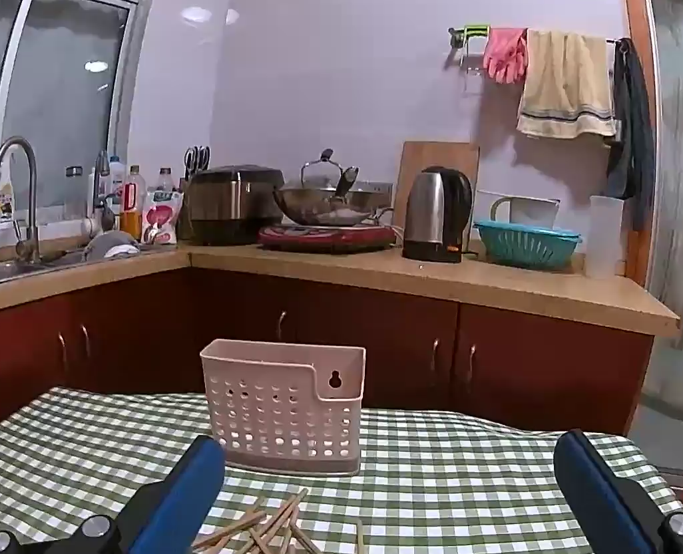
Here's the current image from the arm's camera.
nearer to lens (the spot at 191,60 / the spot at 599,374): the spot at 599,374
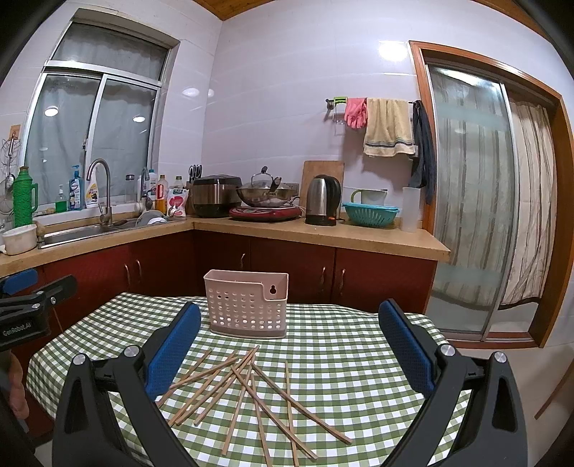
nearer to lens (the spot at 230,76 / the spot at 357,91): the spot at 357,91
